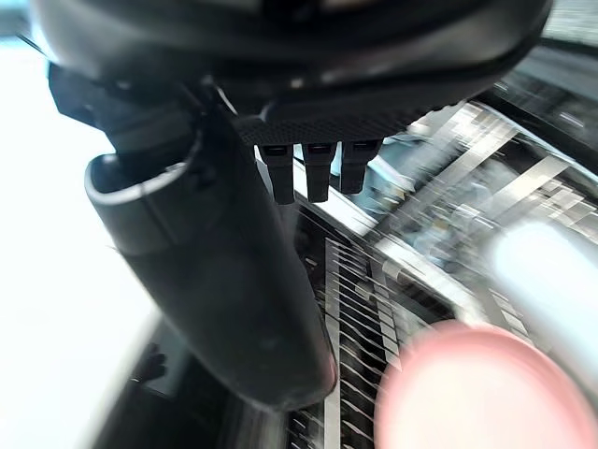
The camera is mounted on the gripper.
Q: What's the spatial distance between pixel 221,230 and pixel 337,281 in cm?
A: 45.3cm
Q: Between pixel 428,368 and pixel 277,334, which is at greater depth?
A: Pixel 428,368 lies farther out.
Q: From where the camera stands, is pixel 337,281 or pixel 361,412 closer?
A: Pretty sure it's pixel 361,412.
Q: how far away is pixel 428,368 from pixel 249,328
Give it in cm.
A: About 29.0cm.
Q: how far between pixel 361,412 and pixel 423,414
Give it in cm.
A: It comes to 7.7cm.
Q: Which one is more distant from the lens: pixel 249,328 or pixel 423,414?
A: The more distant is pixel 423,414.
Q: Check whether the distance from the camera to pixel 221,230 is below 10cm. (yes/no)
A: yes
